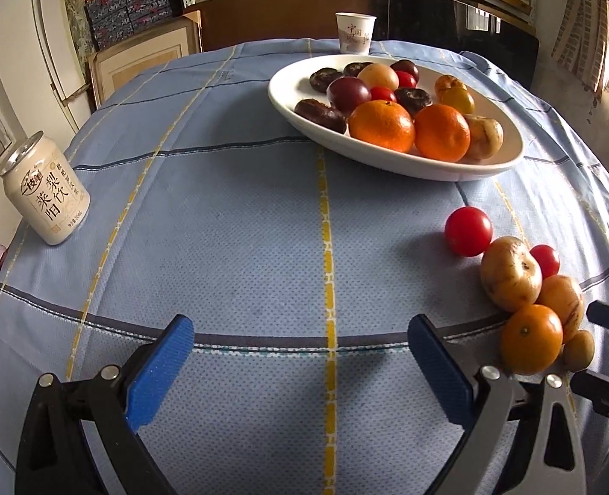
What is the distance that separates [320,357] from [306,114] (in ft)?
0.52

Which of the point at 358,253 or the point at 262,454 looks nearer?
the point at 262,454

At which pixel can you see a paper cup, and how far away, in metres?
(355, 33), 0.339 metres

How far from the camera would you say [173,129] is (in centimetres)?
24.1

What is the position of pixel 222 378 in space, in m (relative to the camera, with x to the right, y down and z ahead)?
(-0.039, 0.063, 0.111)

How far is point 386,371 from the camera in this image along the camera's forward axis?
11.2cm

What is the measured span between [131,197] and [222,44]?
1190 mm

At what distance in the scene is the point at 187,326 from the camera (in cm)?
10.6

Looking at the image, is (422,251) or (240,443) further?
(422,251)

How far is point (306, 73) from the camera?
0.25 meters

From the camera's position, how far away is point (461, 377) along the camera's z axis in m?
0.06

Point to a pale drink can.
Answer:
(48, 194)

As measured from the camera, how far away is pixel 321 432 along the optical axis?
0.10 meters

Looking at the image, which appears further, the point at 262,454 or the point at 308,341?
the point at 308,341

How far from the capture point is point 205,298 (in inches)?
5.34

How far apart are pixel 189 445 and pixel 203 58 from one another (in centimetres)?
61.5

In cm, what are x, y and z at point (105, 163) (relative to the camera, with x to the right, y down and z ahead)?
(-22.0, -9.3, 21.8)

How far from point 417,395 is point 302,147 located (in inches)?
7.64

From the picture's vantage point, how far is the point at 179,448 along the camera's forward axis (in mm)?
88
